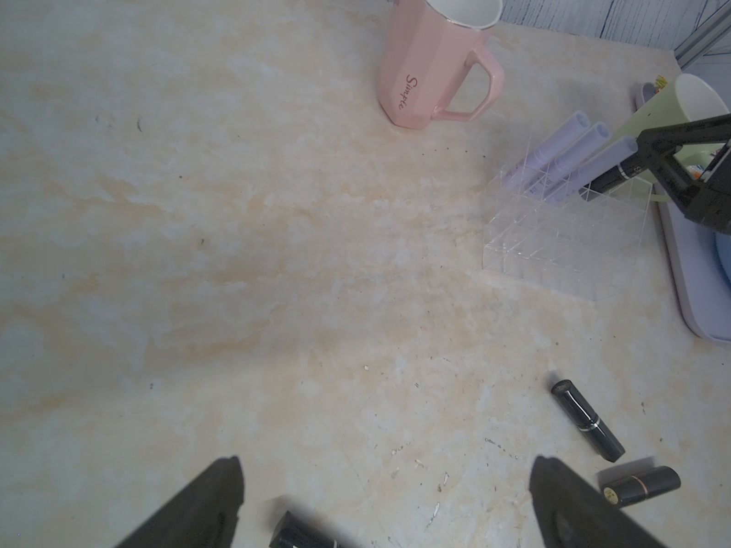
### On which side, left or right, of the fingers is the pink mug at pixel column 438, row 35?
Right, as far as I can tell.

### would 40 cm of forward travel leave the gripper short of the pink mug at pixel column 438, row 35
no

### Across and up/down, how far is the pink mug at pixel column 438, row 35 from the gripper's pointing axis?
Go 4.7 cm right and 14.5 cm up.

